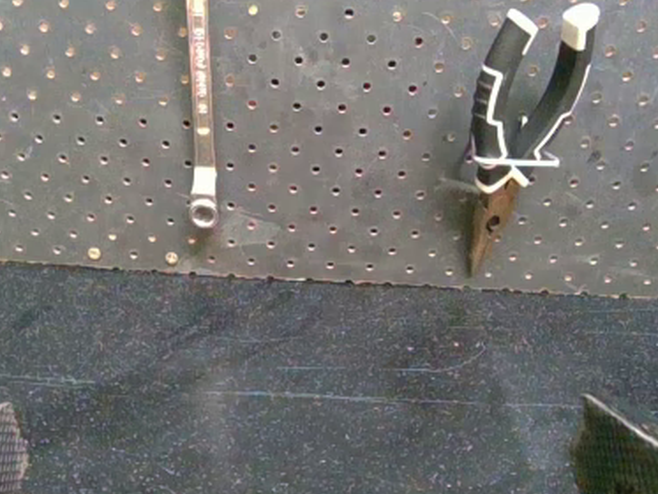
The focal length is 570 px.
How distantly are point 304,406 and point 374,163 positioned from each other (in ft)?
0.479

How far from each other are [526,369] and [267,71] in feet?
0.721

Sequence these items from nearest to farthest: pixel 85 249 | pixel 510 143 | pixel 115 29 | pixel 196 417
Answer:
pixel 196 417
pixel 115 29
pixel 510 143
pixel 85 249

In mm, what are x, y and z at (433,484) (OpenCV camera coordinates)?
(45, 105, 262)

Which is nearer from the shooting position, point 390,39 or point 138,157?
point 390,39

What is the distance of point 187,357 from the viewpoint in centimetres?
31.4

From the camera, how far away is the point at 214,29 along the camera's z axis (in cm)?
30.3

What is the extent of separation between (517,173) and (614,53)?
84 millimetres

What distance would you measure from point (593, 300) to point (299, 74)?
0.240 m

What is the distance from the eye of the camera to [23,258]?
0.370 m

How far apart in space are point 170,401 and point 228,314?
7.3cm

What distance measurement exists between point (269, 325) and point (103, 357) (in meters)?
0.096

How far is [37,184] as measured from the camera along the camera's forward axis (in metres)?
0.344

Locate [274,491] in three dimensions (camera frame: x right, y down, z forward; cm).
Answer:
(-2.4, 10.6, 25.1)

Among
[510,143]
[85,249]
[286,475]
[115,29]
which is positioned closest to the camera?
[286,475]

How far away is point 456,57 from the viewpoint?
1.035 feet

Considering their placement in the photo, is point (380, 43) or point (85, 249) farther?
point (85, 249)

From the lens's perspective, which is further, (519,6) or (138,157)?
(138,157)

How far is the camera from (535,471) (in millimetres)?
273

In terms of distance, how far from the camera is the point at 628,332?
364 mm

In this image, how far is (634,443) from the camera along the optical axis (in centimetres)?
8.2

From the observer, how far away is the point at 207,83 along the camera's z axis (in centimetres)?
30.8

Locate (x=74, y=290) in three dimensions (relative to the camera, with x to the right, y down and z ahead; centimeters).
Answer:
(-16.3, 2.8, 35.6)
